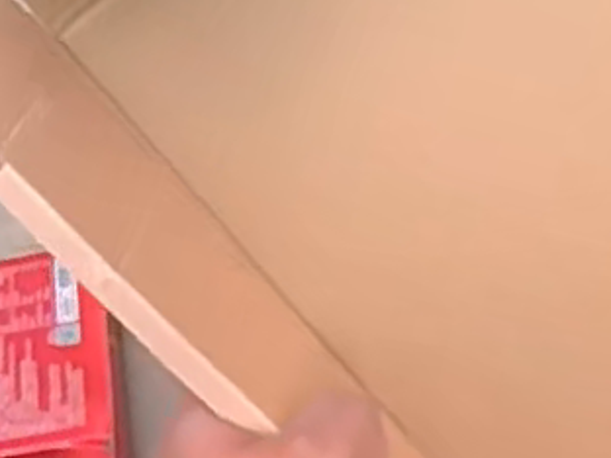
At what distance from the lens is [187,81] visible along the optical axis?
0.413m

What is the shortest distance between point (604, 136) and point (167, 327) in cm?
19.5

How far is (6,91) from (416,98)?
158mm

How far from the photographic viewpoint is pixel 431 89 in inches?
17.68

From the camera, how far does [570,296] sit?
1.569 ft

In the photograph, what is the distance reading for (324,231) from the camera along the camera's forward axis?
17.71 inches

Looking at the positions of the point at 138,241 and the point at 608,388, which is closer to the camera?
the point at 138,241

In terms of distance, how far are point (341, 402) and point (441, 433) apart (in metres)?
0.109

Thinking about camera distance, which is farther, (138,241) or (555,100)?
(555,100)

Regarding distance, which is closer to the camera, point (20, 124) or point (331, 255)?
point (20, 124)

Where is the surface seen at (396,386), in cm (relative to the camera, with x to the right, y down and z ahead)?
(3.5, 6.1, 47.0)

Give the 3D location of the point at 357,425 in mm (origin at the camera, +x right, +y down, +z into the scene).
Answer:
(16, 61, 373)

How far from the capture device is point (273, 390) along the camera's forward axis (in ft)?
1.248

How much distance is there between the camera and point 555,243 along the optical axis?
47.2 centimetres

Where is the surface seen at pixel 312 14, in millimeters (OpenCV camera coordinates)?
(2, -74, 427)

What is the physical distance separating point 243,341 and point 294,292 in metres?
0.073

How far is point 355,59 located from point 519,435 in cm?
16.5

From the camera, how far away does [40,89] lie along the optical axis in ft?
1.200

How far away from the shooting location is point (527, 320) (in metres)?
0.477

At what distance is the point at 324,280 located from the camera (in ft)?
1.486

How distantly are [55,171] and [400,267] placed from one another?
6.18 inches
